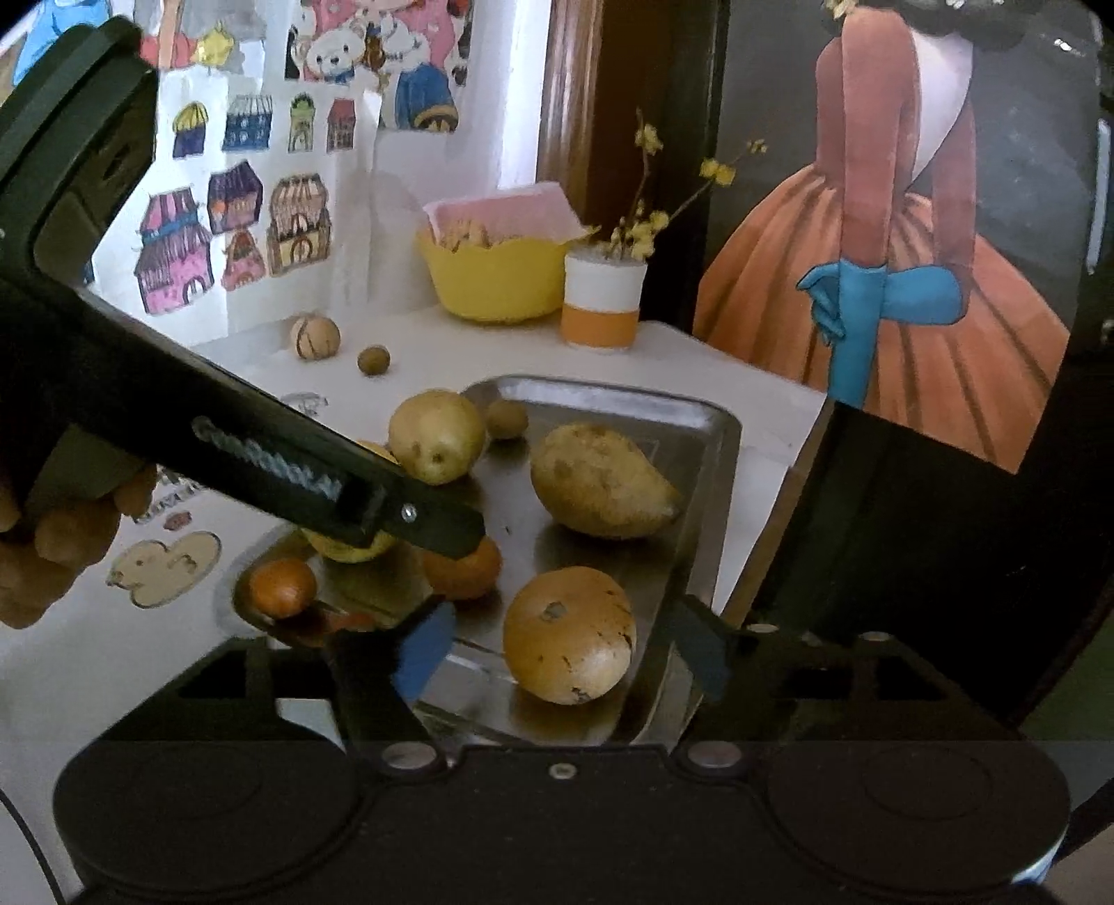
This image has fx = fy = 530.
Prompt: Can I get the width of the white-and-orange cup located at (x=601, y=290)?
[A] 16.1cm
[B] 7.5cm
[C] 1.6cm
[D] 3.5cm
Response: [B] 7.5cm

